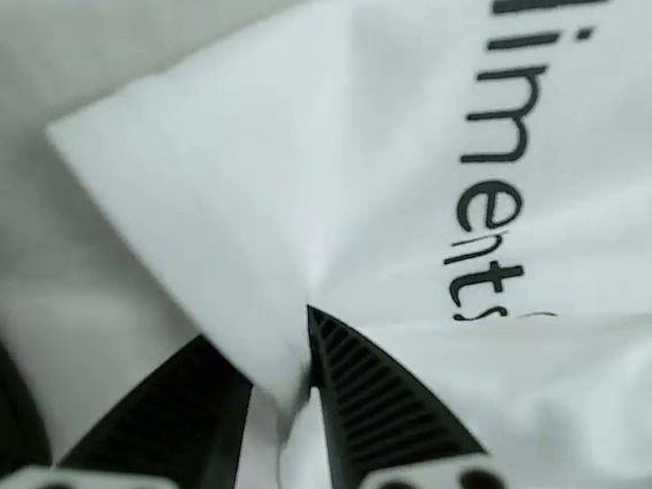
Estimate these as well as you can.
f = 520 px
From the lens, point (252, 42) is about 9.4 cm away.
Comparing point (512, 268) with point (132, 16), the nearer to the camera is point (132, 16).
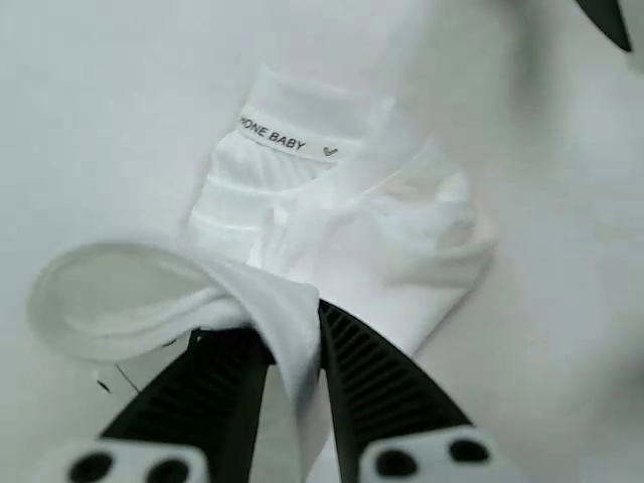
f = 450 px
From the lens, point (403, 67) is about 19.9 cm away.
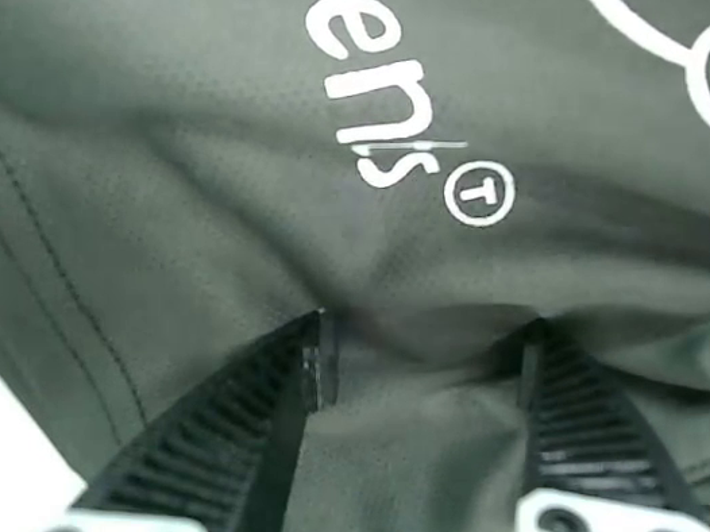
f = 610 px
From the lens, point (532, 497) is about 7.9 cm away.
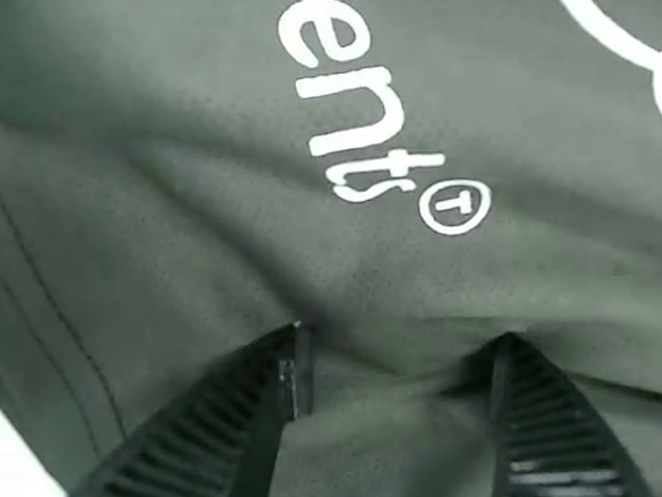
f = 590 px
From the lens, point (363, 378) is about 12.9 cm away.
